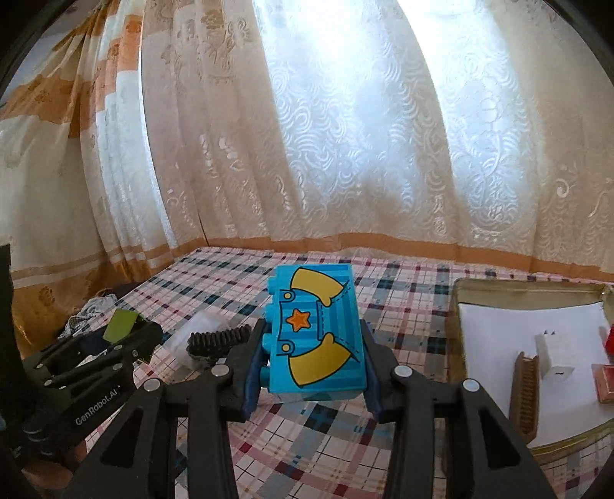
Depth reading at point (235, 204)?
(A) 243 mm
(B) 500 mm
(B) 500 mm
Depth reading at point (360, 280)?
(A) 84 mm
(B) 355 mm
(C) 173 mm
(B) 355 mm
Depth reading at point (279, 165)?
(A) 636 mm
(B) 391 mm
(B) 391 mm
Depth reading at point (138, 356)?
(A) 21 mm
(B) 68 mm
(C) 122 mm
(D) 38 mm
(C) 122 mm
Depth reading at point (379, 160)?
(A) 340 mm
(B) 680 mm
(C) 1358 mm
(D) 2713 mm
(A) 340 mm
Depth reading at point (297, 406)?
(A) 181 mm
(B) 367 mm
(A) 181 mm
